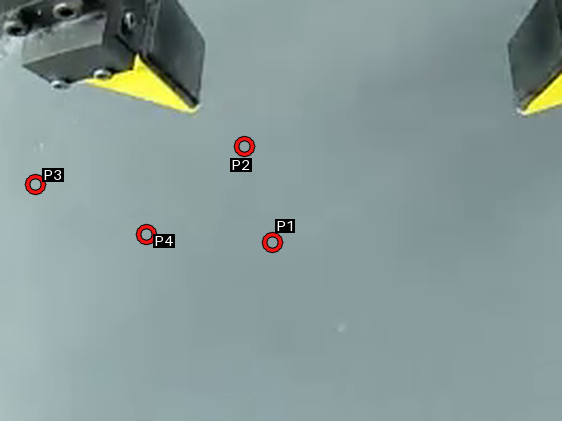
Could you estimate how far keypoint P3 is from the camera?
Approximately 39.2 cm
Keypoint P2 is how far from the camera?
Approximately 33.5 cm
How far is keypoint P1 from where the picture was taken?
Approximately 33.0 cm
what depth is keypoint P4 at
Approximately 35.7 cm
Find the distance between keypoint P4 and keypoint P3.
Approximately 14.1 cm
